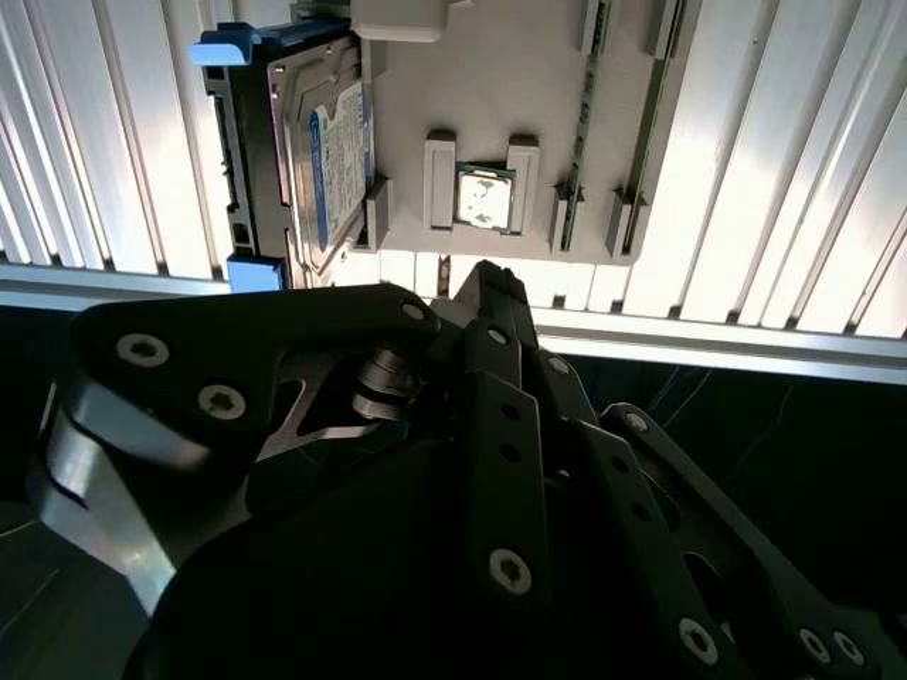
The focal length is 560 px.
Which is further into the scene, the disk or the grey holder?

grey holder

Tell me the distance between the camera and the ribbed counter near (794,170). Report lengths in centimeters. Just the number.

32.5

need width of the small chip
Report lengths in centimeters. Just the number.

3.3

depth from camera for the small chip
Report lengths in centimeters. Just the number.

33.3

